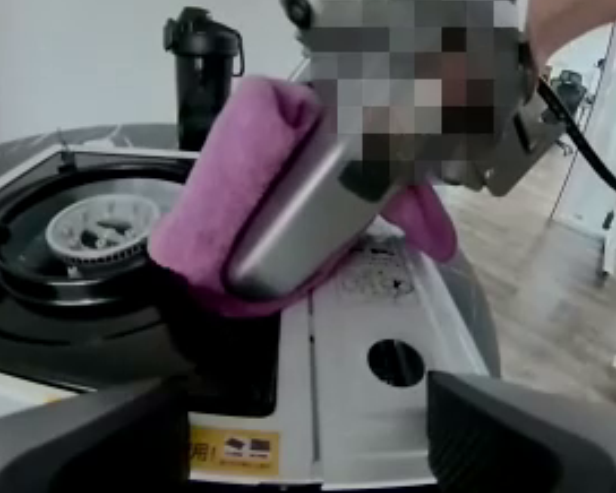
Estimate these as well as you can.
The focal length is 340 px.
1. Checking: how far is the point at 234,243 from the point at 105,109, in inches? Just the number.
30.7
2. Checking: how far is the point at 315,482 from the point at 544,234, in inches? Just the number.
89.2
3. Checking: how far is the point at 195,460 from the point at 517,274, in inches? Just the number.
69.8
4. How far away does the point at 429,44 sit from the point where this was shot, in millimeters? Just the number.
107
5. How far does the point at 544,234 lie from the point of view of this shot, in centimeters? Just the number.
183.3
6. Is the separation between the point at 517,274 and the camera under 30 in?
No
